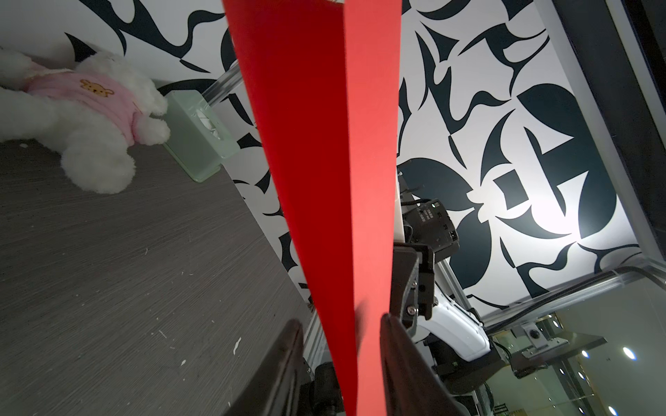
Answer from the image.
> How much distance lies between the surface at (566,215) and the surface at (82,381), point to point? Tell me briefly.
I'd say 104 centimeters.
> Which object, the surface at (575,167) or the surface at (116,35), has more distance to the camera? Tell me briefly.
The farther one is the surface at (575,167).
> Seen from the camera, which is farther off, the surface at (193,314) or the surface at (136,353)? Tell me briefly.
The surface at (193,314) is the more distant one.
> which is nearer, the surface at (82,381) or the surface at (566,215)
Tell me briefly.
It looks like the surface at (82,381) is nearer.
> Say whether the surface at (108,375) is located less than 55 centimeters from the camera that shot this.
yes
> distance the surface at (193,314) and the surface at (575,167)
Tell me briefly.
~98 centimeters
